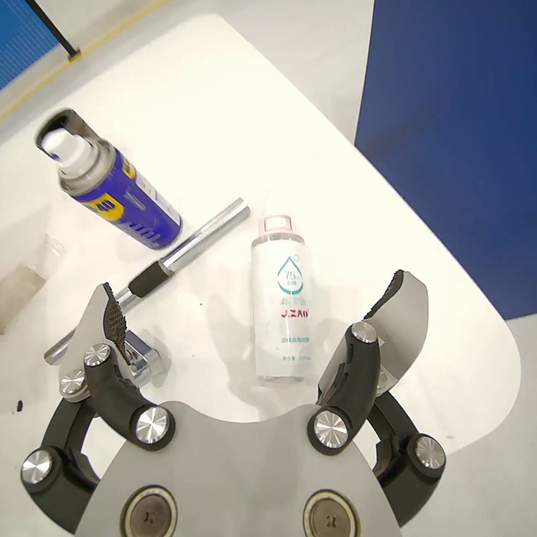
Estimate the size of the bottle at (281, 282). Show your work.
True size ≈ 14.3 cm
Edge pixels: (278, 200), (285, 381)
Size in pixels = √((285 − 278)² + (381 − 200)²) = 181 px
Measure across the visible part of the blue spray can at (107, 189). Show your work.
True size ≈ 4.1 cm
Edge pixels: (91, 210), (129, 162)
Size in pixels = √((129 − 91)² + (210 − 162)²) = 61 px
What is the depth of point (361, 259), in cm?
18.2
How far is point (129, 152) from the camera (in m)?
0.295
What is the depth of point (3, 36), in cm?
159.8
